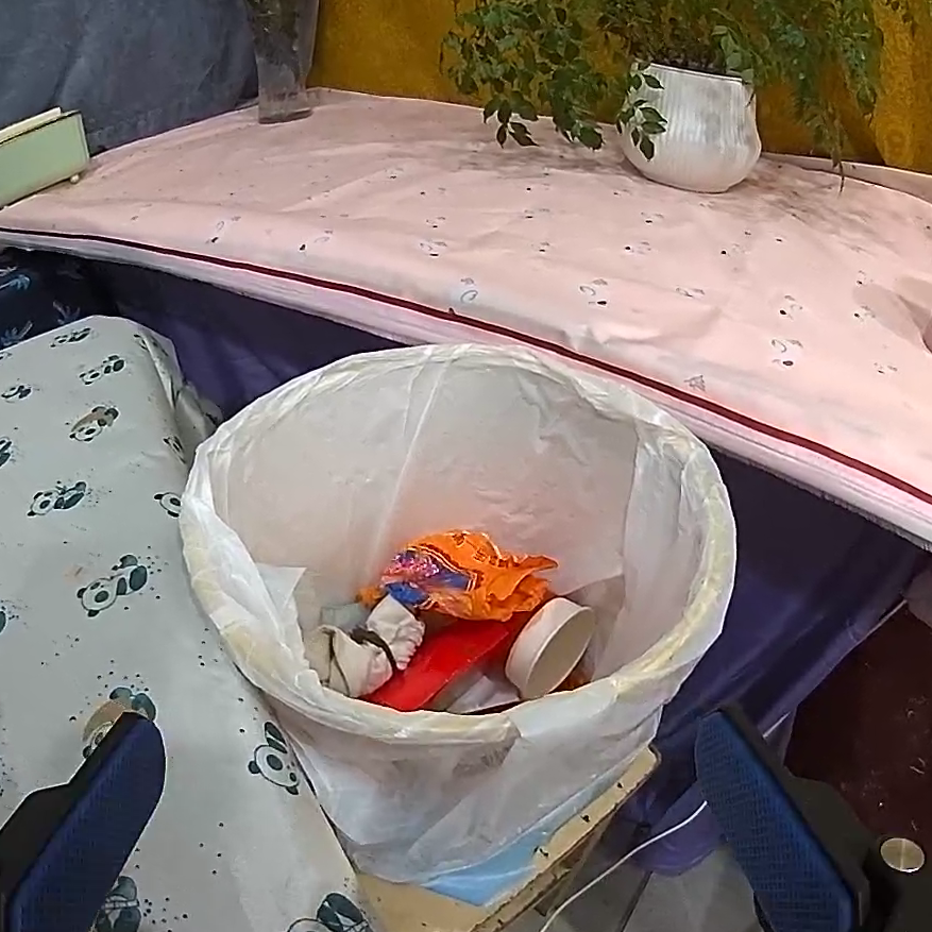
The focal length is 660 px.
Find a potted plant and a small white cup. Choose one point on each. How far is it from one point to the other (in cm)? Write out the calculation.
Potted plant: pixel (694, 120), depth ≈ 52.8 cm
Small white cup: pixel (551, 643), depth ≈ 39.4 cm
Gap in the image plane ≈ 51.9 cm
Depth gap = 52.8 - 39.4 = 13.4 cm
Distance = sqrt(gap in the image plane^2 + depth gap^2) = sqrt(51.9^2 + 13.4^2) = 53.6 cm
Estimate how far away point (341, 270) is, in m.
0.423
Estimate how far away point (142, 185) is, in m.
0.726
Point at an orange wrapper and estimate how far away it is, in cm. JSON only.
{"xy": [481, 577], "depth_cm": 40.3}
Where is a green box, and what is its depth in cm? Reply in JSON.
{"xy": [24, 157], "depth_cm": 72.3}
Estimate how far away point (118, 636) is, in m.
0.255
